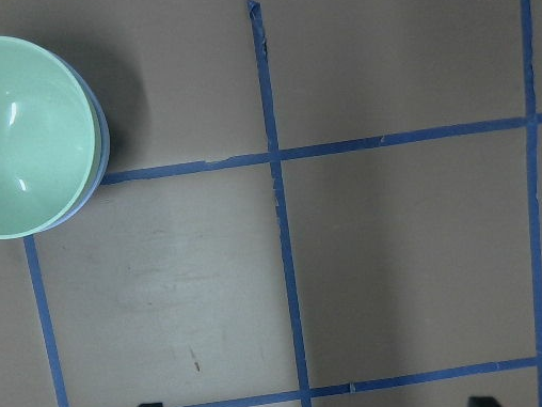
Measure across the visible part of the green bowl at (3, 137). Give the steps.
Real size ~ 15.0 cm
Opposite edges: (19, 38), (19, 237)
Apparent size = 237 - 38 = 199 px
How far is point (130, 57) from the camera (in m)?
0.443
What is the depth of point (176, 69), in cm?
44.6
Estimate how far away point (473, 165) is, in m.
0.465
